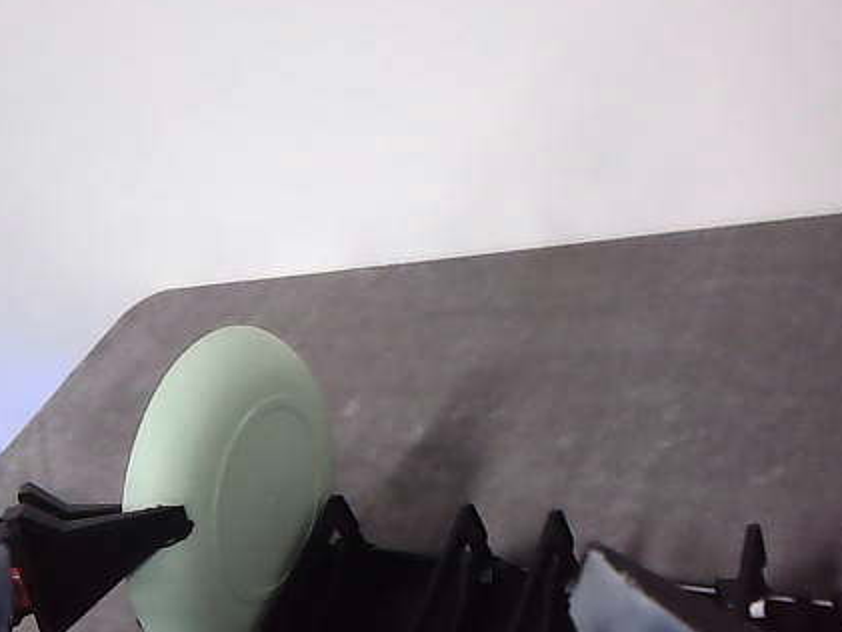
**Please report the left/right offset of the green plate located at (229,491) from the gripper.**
3.4cm left

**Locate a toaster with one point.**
Not in this picture

